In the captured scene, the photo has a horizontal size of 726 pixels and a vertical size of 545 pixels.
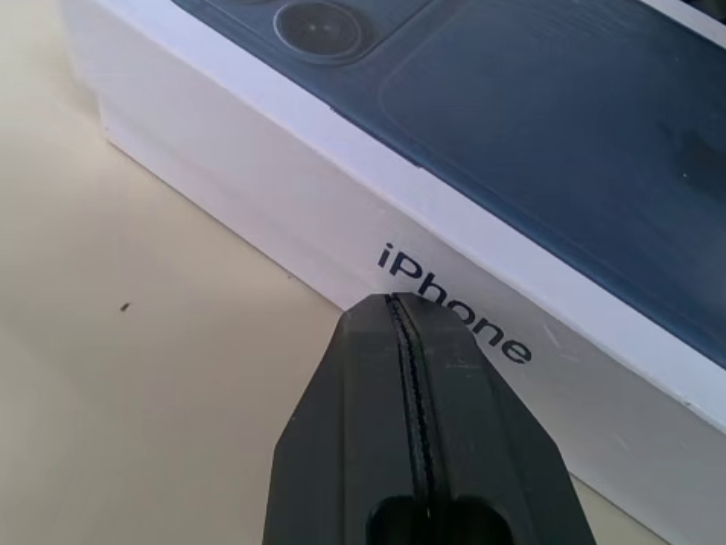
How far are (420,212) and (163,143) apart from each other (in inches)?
2.25

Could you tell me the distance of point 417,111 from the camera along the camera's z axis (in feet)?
0.31

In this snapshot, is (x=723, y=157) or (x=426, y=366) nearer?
(x=426, y=366)

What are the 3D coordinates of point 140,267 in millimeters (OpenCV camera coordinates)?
(-44, -1, 116)

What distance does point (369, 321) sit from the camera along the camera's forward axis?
0.08 metres

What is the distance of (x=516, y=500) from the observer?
0.06 m

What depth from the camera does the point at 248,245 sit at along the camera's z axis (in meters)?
0.12

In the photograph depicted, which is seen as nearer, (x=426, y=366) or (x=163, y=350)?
(x=426, y=366)

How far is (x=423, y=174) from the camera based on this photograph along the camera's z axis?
89mm

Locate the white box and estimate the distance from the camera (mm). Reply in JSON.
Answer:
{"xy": [213, 207], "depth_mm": 120}

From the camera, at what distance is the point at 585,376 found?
0.285ft

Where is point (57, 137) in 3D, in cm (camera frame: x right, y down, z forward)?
(-6.7, -2.9, 12.7)

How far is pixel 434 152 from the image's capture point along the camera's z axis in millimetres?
92

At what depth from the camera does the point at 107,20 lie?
0.10 meters

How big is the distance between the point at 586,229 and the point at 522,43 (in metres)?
0.04

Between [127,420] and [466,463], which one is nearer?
[466,463]

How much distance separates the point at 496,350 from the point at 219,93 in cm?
5.9

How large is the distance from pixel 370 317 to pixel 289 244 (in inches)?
1.31
